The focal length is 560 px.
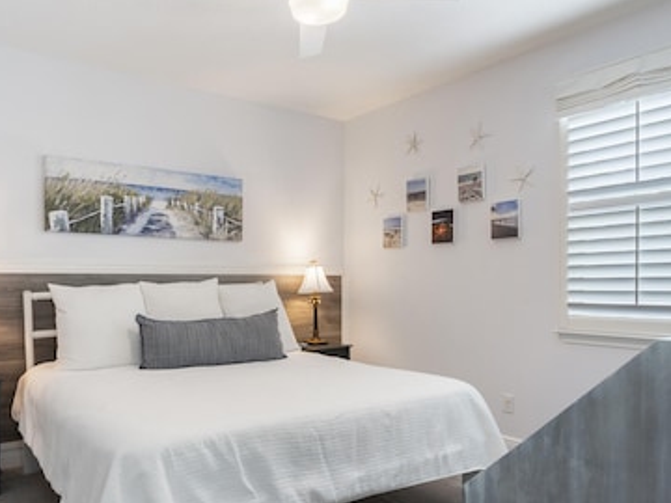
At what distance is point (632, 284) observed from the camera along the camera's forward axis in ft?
10.1

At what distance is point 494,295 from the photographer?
370 cm

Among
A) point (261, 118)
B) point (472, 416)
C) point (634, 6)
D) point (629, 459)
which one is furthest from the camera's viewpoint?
point (261, 118)

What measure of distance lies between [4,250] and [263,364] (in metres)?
1.71

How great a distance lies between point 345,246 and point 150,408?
3.02 meters

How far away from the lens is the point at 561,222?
337cm

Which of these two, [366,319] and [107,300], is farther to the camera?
[366,319]

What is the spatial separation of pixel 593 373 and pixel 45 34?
3604 mm

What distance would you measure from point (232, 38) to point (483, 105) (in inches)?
66.0

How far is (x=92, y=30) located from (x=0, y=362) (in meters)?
1.99

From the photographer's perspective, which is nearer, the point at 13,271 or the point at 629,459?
the point at 629,459

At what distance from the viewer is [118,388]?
93.6 inches

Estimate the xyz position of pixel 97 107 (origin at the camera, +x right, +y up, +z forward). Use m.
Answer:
(-1.56, 0.94, 3.58)

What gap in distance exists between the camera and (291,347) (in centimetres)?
370

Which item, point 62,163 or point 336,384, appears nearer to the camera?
point 336,384

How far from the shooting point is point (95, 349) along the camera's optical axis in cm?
292

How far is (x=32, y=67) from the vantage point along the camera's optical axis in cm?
335

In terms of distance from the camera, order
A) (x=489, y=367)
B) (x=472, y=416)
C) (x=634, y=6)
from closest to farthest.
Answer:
(x=472, y=416)
(x=634, y=6)
(x=489, y=367)

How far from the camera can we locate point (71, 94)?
348 centimetres

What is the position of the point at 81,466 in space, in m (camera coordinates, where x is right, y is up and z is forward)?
(-0.88, -0.74, 1.79)

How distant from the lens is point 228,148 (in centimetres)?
420

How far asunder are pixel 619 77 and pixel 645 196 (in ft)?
2.10

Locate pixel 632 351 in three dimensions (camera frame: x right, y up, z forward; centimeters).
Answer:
(152, -53, 306)
